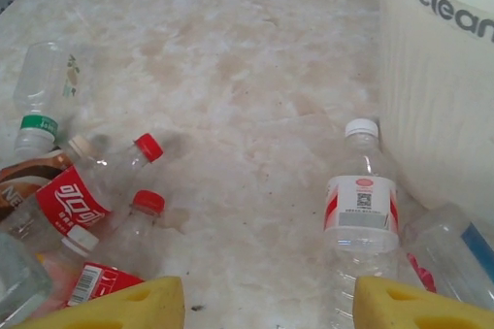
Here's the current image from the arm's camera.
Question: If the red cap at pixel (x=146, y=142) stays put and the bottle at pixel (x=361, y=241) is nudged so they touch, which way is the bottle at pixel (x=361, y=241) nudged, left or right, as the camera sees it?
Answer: Left.

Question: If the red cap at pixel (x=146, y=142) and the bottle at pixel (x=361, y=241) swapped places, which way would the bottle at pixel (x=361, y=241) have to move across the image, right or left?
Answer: Left.

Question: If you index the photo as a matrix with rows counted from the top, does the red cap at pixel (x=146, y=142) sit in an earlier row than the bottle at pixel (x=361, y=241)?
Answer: Yes.

